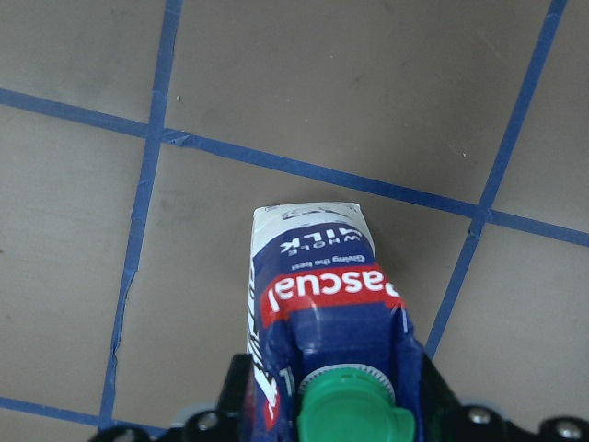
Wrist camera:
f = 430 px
Question: What is the true 3D distance from pixel 430,325 to pixel 567,321? In cm, please. A rough figure will do.
Answer: 11

Question: Which one is deeper in the image, pixel 412,358 or pixel 519,99?
Answer: pixel 519,99

Question: distance camera pixel 512,98
In cm, please. A rough figure will do.
Answer: 29

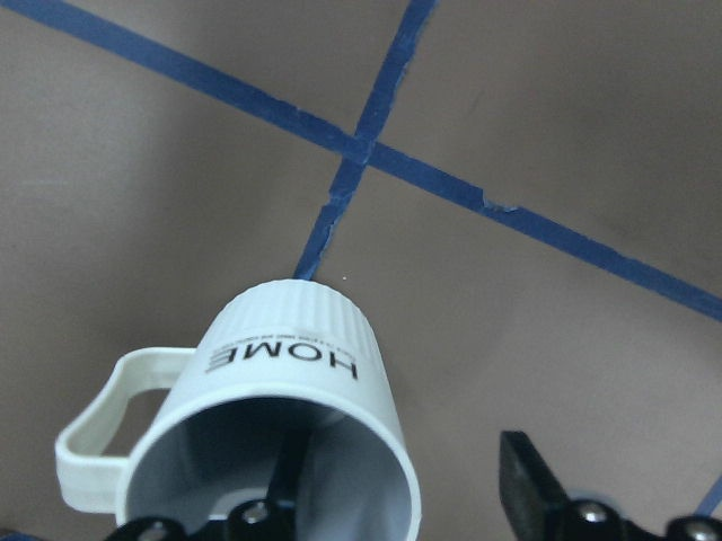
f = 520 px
Question: What is the true 3D distance from pixel 150,49 to pixel 433,266? In cm, please. A rough figure will do.
Answer: 14

Question: distance camera pixel 1,337
In cm, please. A rough figure will do.
Answer: 23

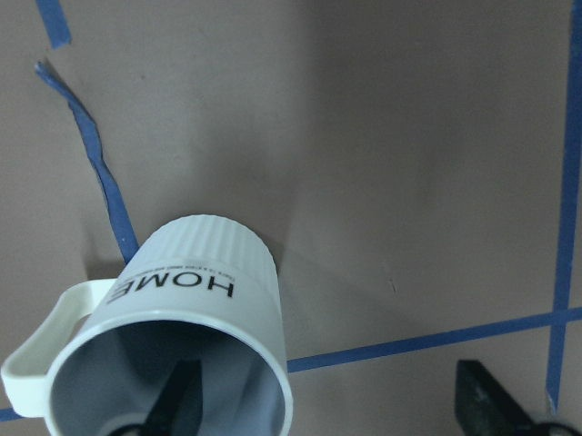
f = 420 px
Question: What is the true 3D distance from pixel 528,208 to pixel 323,354? In cm, please. A rough figure will do.
Answer: 15

Question: distance camera pixel 323,354
In cm, please. A rough figure will do.
Answer: 26

